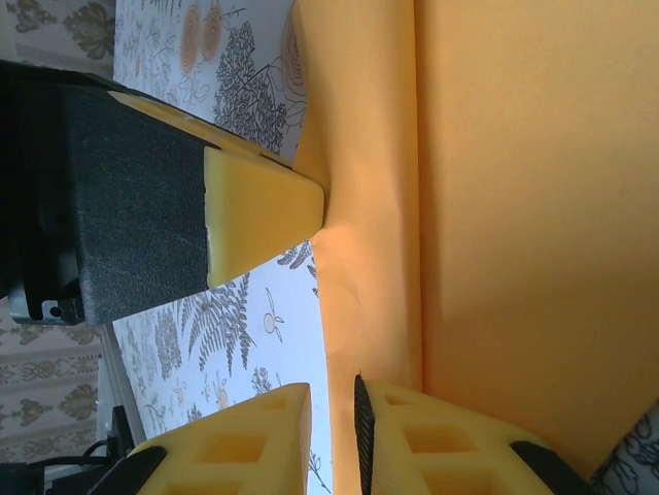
greater camera distance (pixel x=380, y=66, pixel x=279, y=456) = pixel x=380, y=66
far object pixel x=234, y=316 vs pixel x=424, y=43 = pixel x=234, y=316
closest between pixel x=429, y=428 and pixel x=213, y=130 = pixel x=429, y=428
pixel x=441, y=353 range from camera (inches) = 3.5
3D distance between pixel x=380, y=66 and pixel x=213, y=130 (inches) = 2.1
